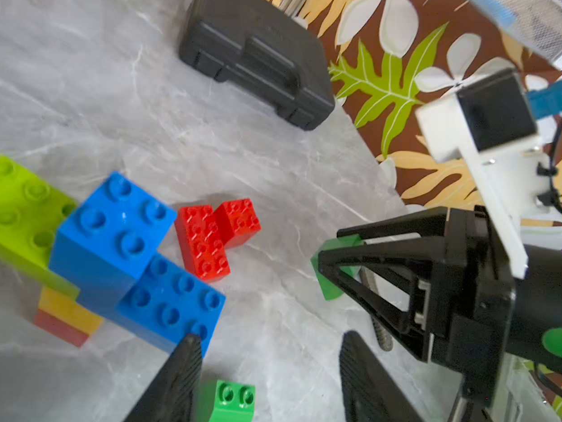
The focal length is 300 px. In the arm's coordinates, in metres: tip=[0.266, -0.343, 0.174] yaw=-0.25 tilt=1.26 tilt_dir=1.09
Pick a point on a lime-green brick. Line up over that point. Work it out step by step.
Lime-green brick: at (3, 210)
Where the gripper would land: (127, 410)
Error right in the picture ~ -0.093 m
Error up in the picture ~ 0.049 m
Picture right, in the arm's axes = (cos(yaw), sin(yaw)) = (cos(-0.25), sin(-0.25)) = (0.969, -0.247)
Picture up, in the arm's axes = (-sin(yaw), cos(yaw)) = (0.247, 0.969)
Move = error right * picture right + error up * picture up = -0.093 * (0.969, -0.247) + 0.049 * (0.247, 0.969) = (-0.078, 0.070) m
Goal = tip + move = (0.266, -0.343) + (-0.078, 0.070) = (0.188, -0.273) m
Length of the move = sqrt((-0.078)**2 + 0.070**2) = 0.105 m
Already lined up (within 0.02 m)? 0.105 >= 0.02, so no
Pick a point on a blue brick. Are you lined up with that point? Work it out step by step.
Blue brick: at (111, 235)
Where the gripper would land: (127, 410)
Error right in the picture ~ -0.053 m
Error up in the picture ~ 0.034 m
Picture right, in the arm's axes = (cos(yaw), sin(yaw)) = (cos(-0.25), sin(-0.25)) = (0.969, -0.247)
Picture up, in the arm's axes = (-sin(yaw), cos(yaw)) = (0.247, 0.969)
Move = error right * picture right + error up * picture up = -0.053 * (0.969, -0.247) + 0.034 * (0.247, 0.969) = (-0.043, 0.046) m
Goal = tip + move = (0.266, -0.343) + (-0.043, 0.046) = (0.223, -0.297) m
Length of the move = sqrt((-0.043)**2 + 0.046**2) = 0.063 m
Lined up (within 0.02 m)? 0.063 >= 0.02, so no
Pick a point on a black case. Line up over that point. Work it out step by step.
Black case: at (243, 43)
Where the gripper would land: (127, 410)
Error right in the picture ~ 0.019 m
Error up in the picture ~ 0.354 m
Picture right, in the arm's axes = (cos(yaw), sin(yaw)) = (cos(-0.25), sin(-0.25)) = (0.969, -0.247)
Picture up, in the arm's axes = (-sin(yaw), cos(yaw)) = (0.247, 0.969)
Move = error right * picture right + error up * picture up = 0.019 * (0.969, -0.247) + 0.354 * (0.247, 0.969) = (0.106, 0.338) m
Goal = tip + move = (0.266, -0.343) + (0.106, 0.338) = (0.372, -0.005) m
Length of the move = sqrt(0.106**2 + 0.338**2) = 0.354 m
Already lined up (within 0.02 m)? 0.354 >= 0.02, so no
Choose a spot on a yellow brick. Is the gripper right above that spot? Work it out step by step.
Yellow brick: at (81, 323)
Where the gripper would land: (127, 410)
Error right in the picture ~ -0.046 m
Error up in the picture ~ 0.031 m
Picture right, in the arm's axes = (cos(yaw), sin(yaw)) = (cos(-0.25), sin(-0.25)) = (0.969, -0.247)
Picture up, in the arm's axes = (-sin(yaw), cos(yaw)) = (0.247, 0.969)
Move = error right * picture right + error up * picture up = -0.046 * (0.969, -0.247) + 0.031 * (0.247, 0.969) = (-0.037, 0.041) m
Goal = tip + move = (0.266, -0.343) + (-0.037, 0.041) = (0.229, -0.302) m
Length of the move = sqrt((-0.037)**2 + 0.041**2) = 0.055 m
Lined up (within 0.02 m)? 0.055 >= 0.02, so no
